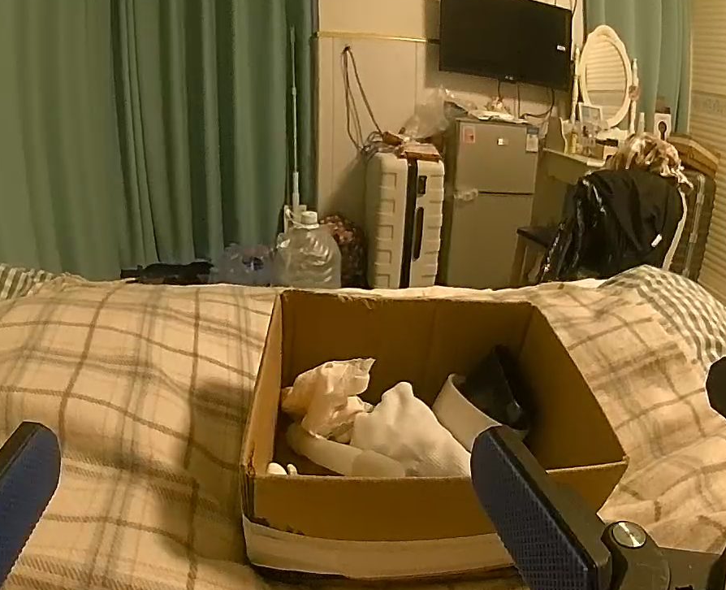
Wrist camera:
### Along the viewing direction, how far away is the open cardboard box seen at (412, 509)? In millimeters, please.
235 millimeters.

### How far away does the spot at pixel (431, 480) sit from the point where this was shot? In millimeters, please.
228 millimeters.

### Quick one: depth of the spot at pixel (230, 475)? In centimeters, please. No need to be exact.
32 centimeters.

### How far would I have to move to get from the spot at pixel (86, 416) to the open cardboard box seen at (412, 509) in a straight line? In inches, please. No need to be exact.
8 inches.

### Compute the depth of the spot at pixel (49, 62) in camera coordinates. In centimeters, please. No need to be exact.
124 centimeters.

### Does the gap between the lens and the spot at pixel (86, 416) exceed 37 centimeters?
No.

